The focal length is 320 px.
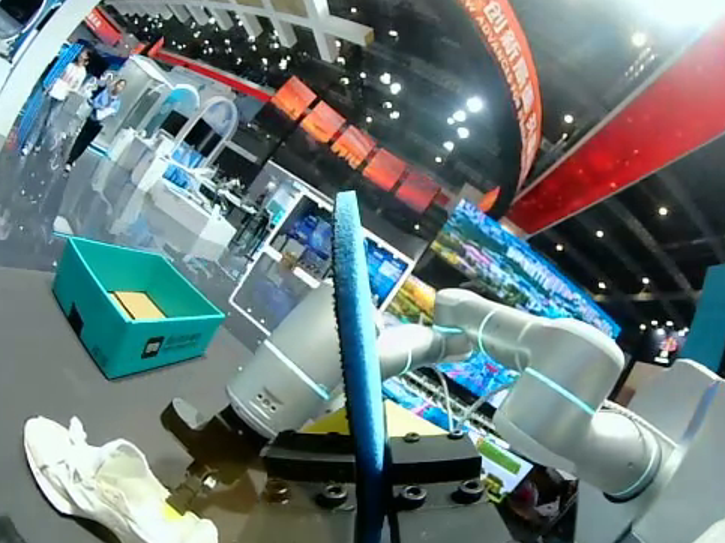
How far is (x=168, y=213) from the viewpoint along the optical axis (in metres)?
4.62

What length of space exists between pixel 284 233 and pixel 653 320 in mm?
9329

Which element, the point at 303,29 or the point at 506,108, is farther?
the point at 303,29

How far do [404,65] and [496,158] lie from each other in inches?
98.41

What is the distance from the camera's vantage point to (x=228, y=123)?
5.79 m

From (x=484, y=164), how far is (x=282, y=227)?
4295mm

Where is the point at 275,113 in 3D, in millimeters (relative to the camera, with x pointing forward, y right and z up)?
(6536, -2063, 3661)

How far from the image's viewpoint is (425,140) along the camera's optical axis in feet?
21.23

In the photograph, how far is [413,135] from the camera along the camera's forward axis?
258.10 inches

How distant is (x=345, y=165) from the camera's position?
6696mm

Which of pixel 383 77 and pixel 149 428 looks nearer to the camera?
pixel 149 428

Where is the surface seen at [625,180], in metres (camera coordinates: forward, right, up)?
(3.608, 4.103, 1.525)

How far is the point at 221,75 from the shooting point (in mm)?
6410

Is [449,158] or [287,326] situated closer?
[287,326]

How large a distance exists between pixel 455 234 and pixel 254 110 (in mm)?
6302

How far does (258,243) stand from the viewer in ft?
20.42

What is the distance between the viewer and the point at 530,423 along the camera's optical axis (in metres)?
0.30
